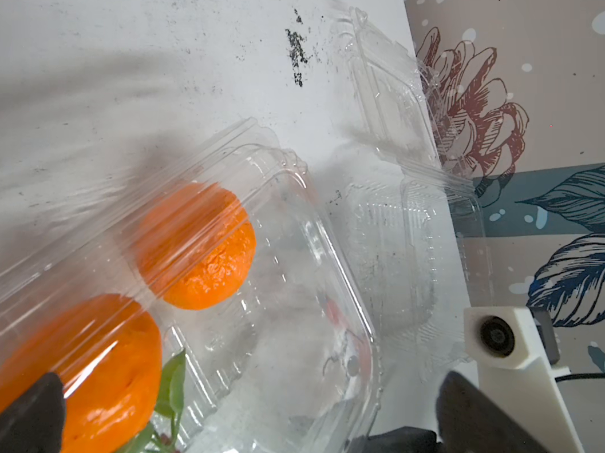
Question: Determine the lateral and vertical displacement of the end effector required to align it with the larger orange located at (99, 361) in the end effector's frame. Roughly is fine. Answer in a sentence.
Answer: It's 56 millimetres to the left and 37 millimetres down in the gripper's frame.

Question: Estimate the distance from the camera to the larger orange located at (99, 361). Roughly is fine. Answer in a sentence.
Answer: It's about 145 millimetres away.

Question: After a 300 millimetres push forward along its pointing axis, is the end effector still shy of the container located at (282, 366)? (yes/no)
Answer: No.

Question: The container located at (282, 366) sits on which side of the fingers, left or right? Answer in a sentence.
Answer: It's right for the container located at (282, 366).

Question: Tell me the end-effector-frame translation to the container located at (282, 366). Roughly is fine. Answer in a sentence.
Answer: Using the gripper's own axes, the move from the fingertips to the container located at (282, 366) is 24 millimetres to the right, 147 millimetres down and 120 millimetres forward.

